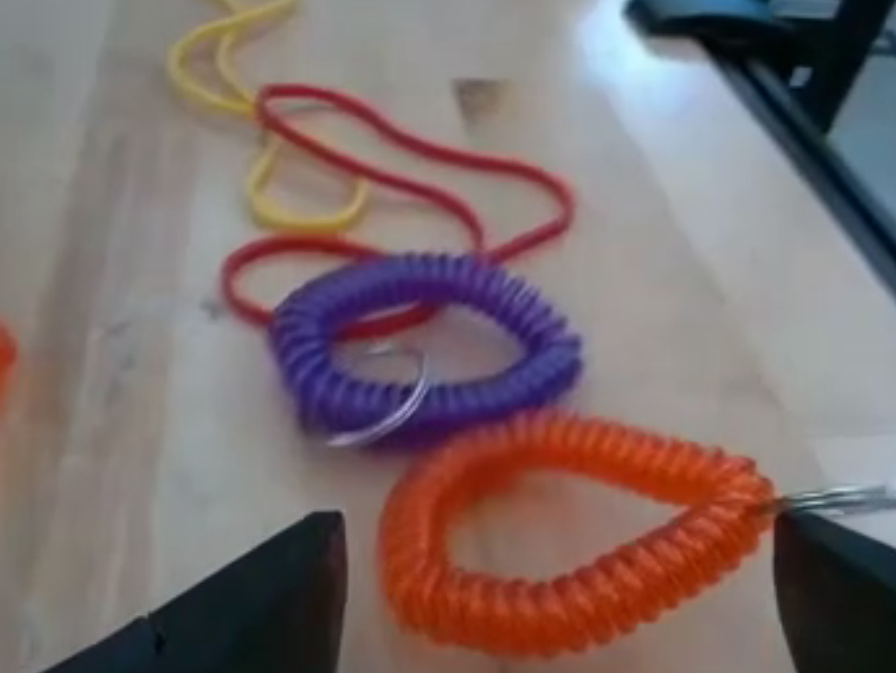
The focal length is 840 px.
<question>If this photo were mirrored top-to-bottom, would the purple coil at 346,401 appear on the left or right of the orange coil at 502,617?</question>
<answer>left</answer>
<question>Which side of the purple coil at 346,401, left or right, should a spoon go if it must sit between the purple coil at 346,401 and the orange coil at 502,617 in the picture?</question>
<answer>right</answer>
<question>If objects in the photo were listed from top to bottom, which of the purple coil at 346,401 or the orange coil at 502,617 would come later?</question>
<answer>the orange coil</answer>
